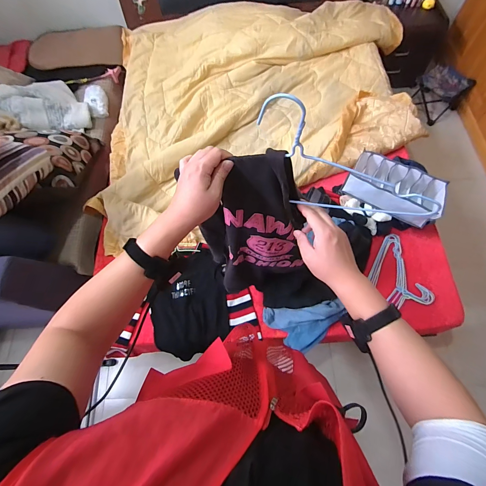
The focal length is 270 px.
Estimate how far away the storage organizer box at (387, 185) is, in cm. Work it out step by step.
Endpoints: (355, 168), (443, 210)
Real size ~ 40.0 cm
Size in the image = sqrt((443 - 355)**2 + (210 - 168)**2) = 98 px
Distance from the camera = focal length * real size / size in the image = 270 * 40.0 / 98 = 110.2 cm
